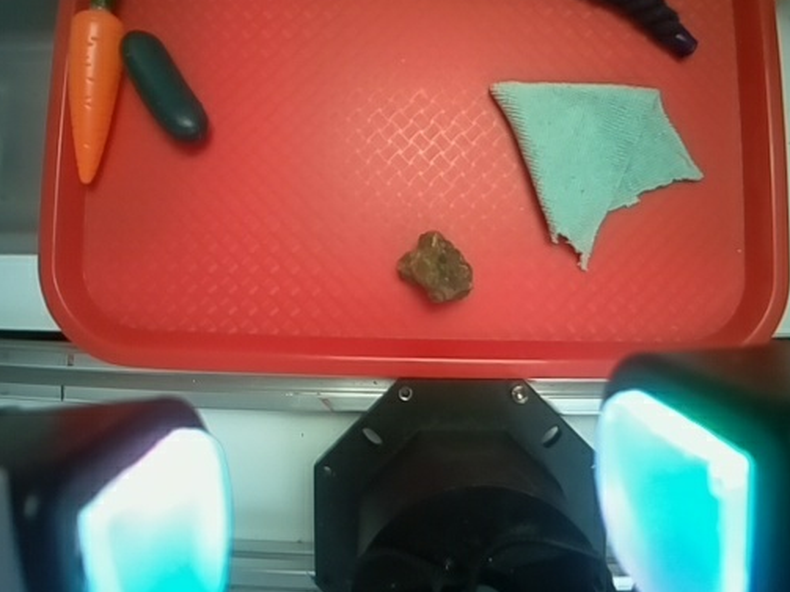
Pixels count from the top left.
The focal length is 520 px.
For someone being photographed and looking back at this camera, is the orange toy carrot on their right or left?

right

Is it false that the plastic pickle sits right of the photo's centre?

yes

